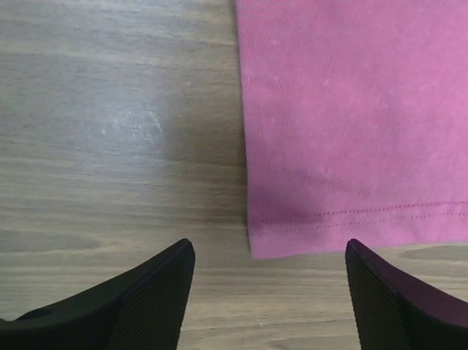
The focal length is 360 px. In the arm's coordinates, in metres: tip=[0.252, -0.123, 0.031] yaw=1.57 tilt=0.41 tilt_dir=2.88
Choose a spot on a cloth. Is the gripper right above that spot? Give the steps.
Cloth: at (409, 103)
Spot straight below the gripper: (264, 224)
Offset right in the picture ≈ 0.060 m
Offset up in the picture ≈ 0.054 m
Picture right, in the arm's axes = (cos(yaw), sin(yaw)) = (cos(1.57), sin(1.57)) = (0.001, 1.000)
Picture up, in the arm's axes = (-sin(yaw), cos(yaw)) = (-1.000, 0.001)
Move = offset right × picture right + offset up × picture up = 0.060 × (0.001, 1.000) + 0.054 × (-1.000, 0.001) = (-0.054, 0.060) m
New position = tip + move = (0.252, -0.123) + (-0.054, 0.060) = (0.198, -0.063) m
Length of the move = √((-0.054)² + 0.060²) = 0.081 m
Lined up (within 0.02 m)? 0.081 ≥ 0.02, so no
